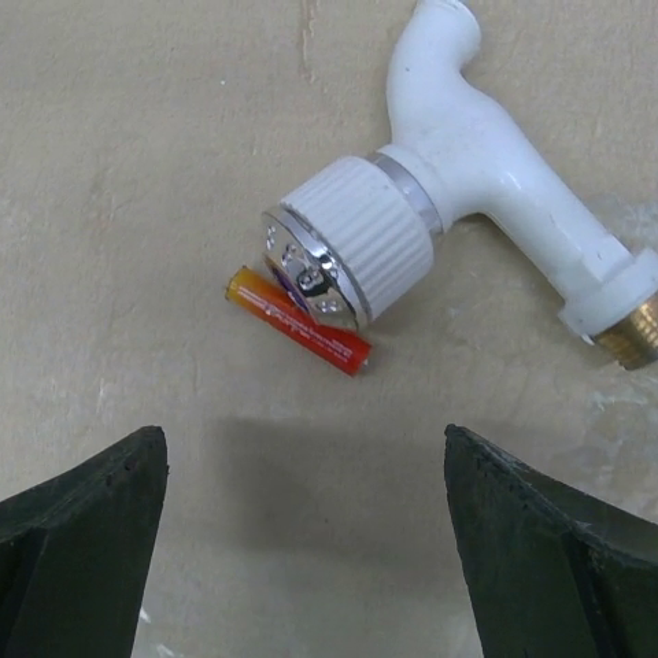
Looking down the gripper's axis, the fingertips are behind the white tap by 4.6 centimetres.
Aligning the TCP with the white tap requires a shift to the right.
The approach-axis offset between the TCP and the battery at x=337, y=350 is 2.4 centimetres.
